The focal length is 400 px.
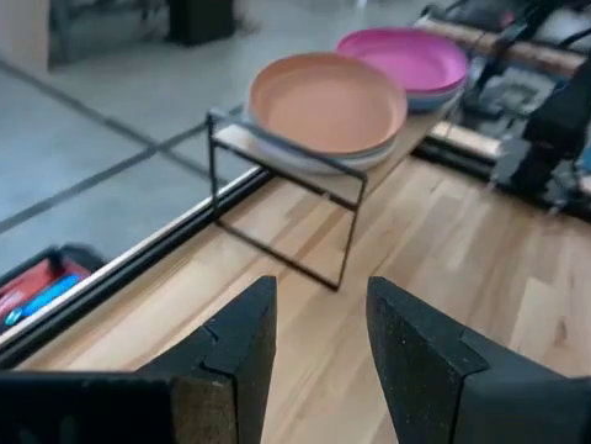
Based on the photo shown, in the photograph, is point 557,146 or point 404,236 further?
point 557,146

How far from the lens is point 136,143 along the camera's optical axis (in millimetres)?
2256

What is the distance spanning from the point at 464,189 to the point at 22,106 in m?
2.694

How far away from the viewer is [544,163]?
0.677 meters

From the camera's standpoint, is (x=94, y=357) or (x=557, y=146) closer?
(x=94, y=357)

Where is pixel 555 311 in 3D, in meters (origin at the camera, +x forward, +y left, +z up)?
(0.520, -0.341, -0.117)

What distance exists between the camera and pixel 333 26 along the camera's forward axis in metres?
4.246

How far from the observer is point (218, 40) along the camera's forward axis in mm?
3686

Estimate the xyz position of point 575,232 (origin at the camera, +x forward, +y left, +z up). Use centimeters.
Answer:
(65.9, -46.4, -1.7)

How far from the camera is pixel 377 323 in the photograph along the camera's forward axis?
94mm

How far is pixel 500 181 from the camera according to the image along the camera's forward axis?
0.724m

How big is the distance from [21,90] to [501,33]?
2.810 m

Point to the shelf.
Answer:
(301,185)

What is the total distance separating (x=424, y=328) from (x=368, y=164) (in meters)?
0.372

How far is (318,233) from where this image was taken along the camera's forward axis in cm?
58.5

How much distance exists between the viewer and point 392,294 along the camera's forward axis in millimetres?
92

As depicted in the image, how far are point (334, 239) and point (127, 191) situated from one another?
5.303 feet

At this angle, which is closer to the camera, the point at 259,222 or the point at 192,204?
the point at 259,222
